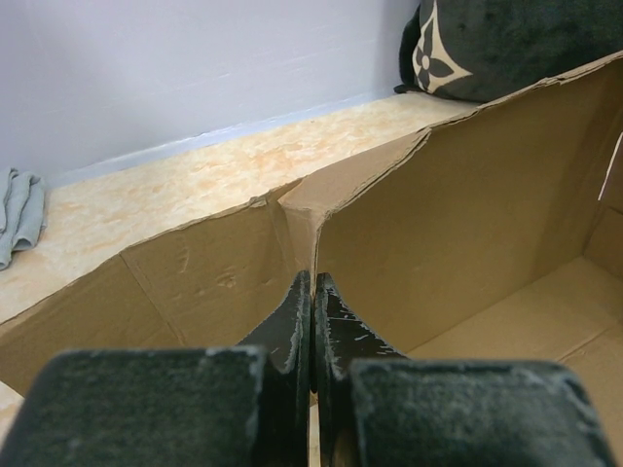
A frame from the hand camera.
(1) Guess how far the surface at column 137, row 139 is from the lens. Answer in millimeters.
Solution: 608 mm
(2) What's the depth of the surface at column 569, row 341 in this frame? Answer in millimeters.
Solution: 278 mm
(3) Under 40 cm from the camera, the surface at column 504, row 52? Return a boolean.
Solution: false
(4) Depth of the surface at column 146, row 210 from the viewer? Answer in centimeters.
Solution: 49.3 cm
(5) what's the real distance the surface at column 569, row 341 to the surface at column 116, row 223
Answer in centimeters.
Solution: 49.6 cm
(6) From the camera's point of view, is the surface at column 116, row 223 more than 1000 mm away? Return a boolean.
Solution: false
